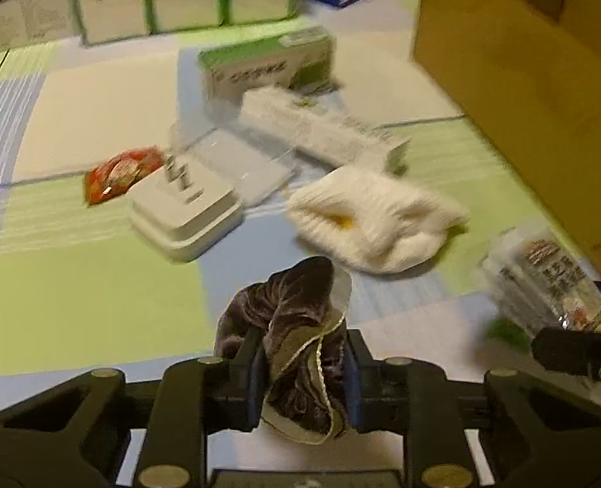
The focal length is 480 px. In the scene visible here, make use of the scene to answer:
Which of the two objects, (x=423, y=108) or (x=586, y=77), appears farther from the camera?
(x=423, y=108)

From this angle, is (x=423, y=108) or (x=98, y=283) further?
(x=423, y=108)

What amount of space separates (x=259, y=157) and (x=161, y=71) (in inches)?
6.70

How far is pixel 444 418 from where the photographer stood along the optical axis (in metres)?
0.078

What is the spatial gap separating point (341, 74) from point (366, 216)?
237mm

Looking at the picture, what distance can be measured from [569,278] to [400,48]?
1.283 ft

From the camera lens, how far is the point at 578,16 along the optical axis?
1.512 ft

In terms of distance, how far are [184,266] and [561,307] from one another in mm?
221

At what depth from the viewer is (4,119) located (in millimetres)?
397

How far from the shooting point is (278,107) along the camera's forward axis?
1.187ft

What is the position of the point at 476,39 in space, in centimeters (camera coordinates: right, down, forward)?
(15.0, -17.3, 36.8)

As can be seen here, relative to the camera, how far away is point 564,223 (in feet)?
1.081

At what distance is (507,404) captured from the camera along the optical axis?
0.266ft

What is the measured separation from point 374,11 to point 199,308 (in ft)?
1.512

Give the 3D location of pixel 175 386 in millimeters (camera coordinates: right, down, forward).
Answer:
(-25, 28, 91)

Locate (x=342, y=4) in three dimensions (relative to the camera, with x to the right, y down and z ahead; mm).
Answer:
(53, -303, 559)

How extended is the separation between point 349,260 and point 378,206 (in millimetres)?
39

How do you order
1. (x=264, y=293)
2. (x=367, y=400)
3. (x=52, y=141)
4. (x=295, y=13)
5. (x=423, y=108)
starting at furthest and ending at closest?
(x=295, y=13) → (x=423, y=108) → (x=52, y=141) → (x=264, y=293) → (x=367, y=400)

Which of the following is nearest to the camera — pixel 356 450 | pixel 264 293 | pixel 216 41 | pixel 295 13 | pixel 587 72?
pixel 264 293

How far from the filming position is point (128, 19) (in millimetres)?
475

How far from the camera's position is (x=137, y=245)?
1.029ft

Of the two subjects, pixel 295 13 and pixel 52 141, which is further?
pixel 295 13

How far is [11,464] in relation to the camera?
58 mm
